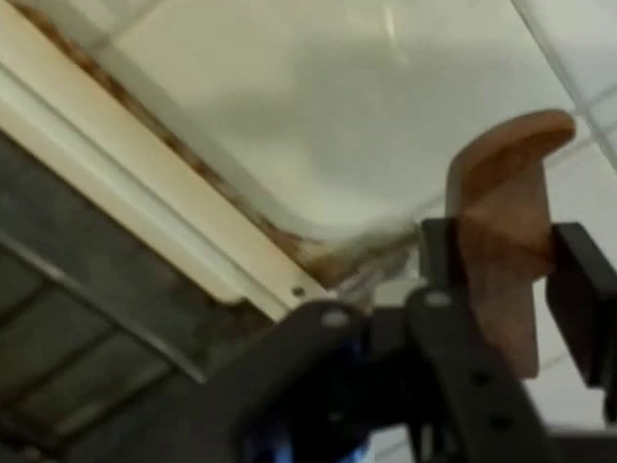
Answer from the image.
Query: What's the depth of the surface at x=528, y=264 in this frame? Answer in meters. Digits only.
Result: 0.163
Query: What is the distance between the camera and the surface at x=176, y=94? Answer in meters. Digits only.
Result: 0.220
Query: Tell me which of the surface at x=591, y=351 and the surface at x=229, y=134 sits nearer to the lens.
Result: surface at x=591, y=351
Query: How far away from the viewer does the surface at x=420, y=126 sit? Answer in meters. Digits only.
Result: 0.231
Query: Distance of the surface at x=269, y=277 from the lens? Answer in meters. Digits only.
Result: 0.227
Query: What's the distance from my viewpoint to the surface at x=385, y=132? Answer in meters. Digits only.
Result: 0.232
